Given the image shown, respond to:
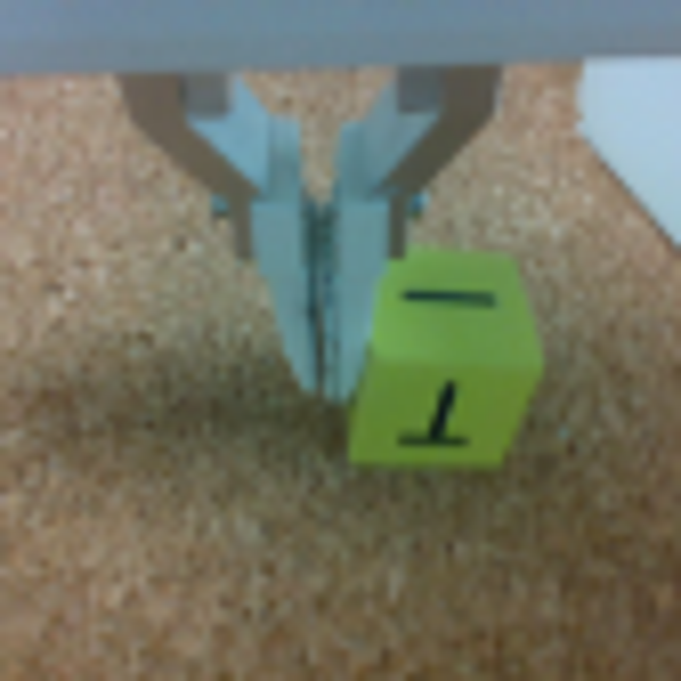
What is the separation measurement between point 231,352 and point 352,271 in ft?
0.216

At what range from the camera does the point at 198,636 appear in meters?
0.159

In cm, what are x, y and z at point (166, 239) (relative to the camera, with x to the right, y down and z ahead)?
(-5.0, -2.8, 23.4)

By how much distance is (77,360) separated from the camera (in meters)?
0.202

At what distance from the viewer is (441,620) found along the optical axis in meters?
0.165

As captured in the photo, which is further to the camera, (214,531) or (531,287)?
(531,287)

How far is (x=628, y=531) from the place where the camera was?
183 millimetres

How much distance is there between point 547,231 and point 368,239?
120mm

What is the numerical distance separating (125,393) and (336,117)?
5.16 inches

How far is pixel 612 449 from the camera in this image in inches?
7.78

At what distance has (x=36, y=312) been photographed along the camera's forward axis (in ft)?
0.693

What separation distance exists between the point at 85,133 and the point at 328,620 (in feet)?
0.566

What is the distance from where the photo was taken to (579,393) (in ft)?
0.684

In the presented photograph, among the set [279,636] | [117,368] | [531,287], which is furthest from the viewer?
[531,287]

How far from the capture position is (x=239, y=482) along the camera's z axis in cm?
18.3

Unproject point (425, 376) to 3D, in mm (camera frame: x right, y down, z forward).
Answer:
(15, 7, 169)

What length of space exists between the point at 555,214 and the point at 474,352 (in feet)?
0.350

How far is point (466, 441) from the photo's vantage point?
0.600 ft

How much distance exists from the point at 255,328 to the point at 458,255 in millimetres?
59

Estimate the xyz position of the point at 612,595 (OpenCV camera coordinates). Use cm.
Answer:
(5.3, 5.1, 17.2)

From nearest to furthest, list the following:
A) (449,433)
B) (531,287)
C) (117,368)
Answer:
1. (449,433)
2. (117,368)
3. (531,287)

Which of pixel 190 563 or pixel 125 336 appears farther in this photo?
pixel 125 336
